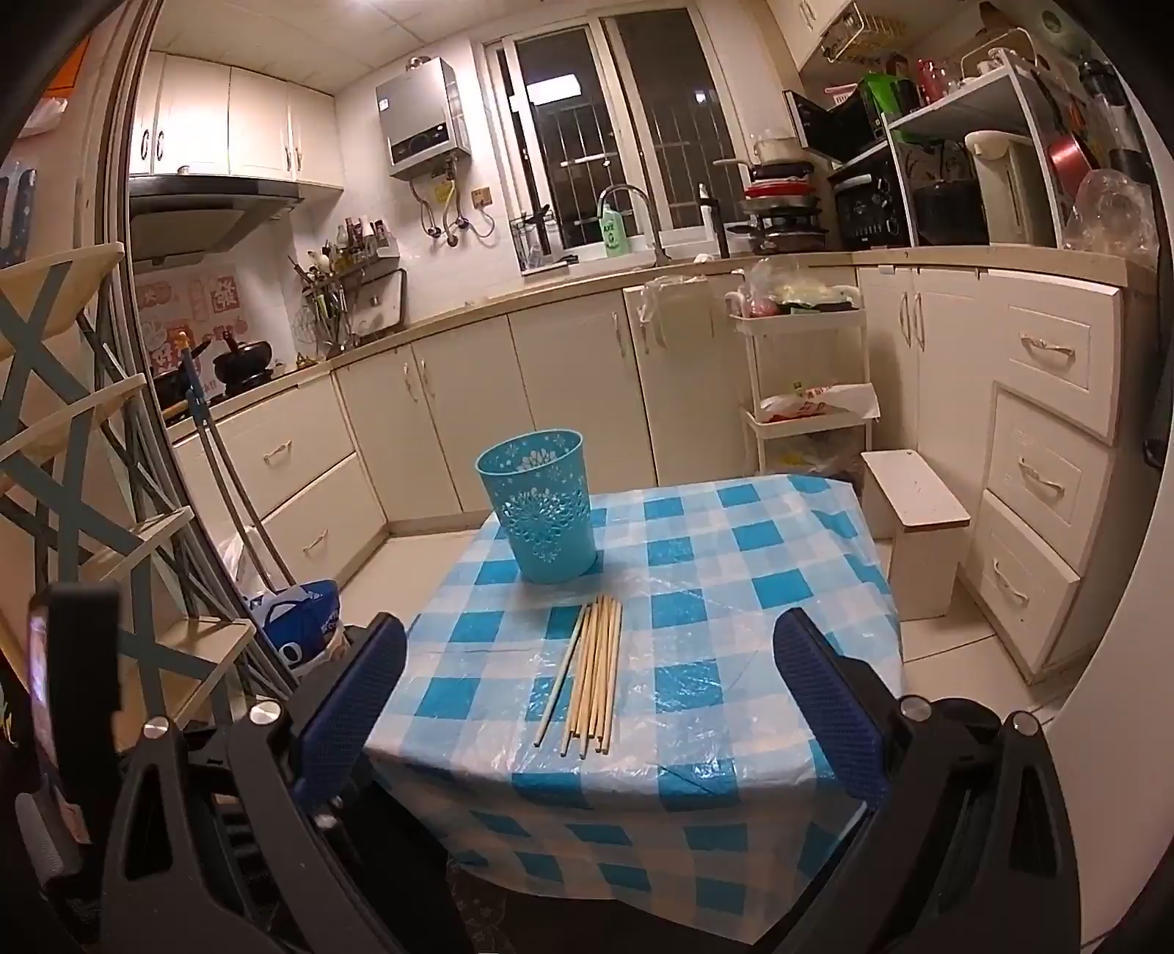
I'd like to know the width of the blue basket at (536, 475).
11.0 cm.

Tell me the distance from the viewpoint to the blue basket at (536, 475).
47.9 cm.

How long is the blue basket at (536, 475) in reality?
19.6 cm.

